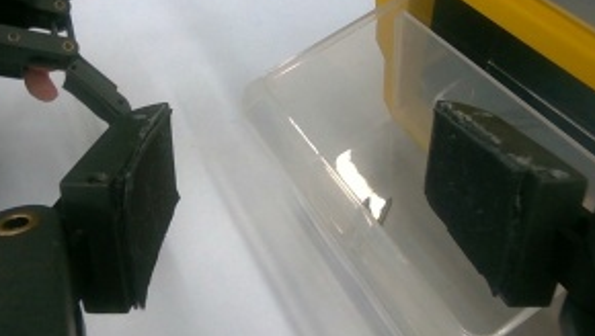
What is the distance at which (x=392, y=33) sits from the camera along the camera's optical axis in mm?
199

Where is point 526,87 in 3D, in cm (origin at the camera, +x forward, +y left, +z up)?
(24.8, -12.4, 4.4)

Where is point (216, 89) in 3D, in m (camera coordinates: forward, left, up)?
(0.314, 0.058, 0.057)

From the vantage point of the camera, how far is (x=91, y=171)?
74 millimetres

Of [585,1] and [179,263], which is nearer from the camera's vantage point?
[585,1]

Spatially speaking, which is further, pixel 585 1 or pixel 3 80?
pixel 3 80

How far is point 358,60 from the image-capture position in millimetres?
200

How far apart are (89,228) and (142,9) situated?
13.69 inches

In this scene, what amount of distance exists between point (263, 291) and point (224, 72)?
0.164m

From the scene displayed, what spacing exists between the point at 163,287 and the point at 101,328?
0.123 ft

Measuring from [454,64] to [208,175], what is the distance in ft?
0.532

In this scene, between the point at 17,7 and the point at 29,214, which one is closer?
the point at 29,214

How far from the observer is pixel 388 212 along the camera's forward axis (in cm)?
25.0

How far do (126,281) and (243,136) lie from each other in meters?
0.218

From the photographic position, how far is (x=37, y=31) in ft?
0.650

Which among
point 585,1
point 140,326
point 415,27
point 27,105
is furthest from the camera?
point 27,105

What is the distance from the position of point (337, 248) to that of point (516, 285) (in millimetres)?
162

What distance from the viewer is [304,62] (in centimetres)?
18.1

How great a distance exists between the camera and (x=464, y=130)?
9.4 cm

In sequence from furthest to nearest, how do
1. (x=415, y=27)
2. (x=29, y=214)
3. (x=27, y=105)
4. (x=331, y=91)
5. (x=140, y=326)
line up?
1. (x=27, y=105)
2. (x=140, y=326)
3. (x=331, y=91)
4. (x=415, y=27)
5. (x=29, y=214)

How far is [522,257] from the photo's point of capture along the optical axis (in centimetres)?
8.1

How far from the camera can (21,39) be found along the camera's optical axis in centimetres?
19.2

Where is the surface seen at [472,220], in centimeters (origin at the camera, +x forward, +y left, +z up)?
(9.2, -3.5, -1.0)
